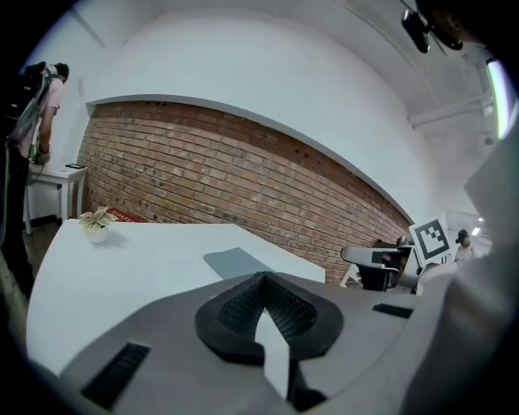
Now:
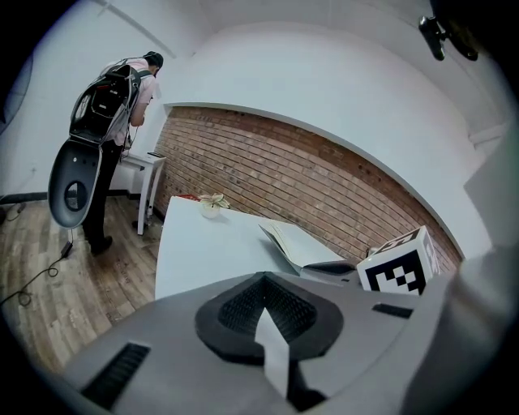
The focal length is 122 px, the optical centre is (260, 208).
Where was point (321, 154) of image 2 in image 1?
[252, 140]
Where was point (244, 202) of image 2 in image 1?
[171, 207]
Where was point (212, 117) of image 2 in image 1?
[133, 111]
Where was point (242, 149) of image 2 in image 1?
[163, 144]
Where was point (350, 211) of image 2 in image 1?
[291, 199]
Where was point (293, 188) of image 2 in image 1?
[225, 182]
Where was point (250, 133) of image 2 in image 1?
[172, 124]
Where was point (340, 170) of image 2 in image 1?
[275, 156]
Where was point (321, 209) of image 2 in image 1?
[259, 201]
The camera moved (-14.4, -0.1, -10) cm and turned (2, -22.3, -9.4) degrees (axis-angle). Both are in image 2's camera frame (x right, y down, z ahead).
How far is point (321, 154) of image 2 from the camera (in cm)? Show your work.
In image 1: (252, 140)
Lens distortion: too large to triangulate
Depth ~ 81.6 cm
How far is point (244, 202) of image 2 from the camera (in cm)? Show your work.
In image 1: (171, 207)
Lens distortion: too large to triangulate
Depth ~ 100.0 cm
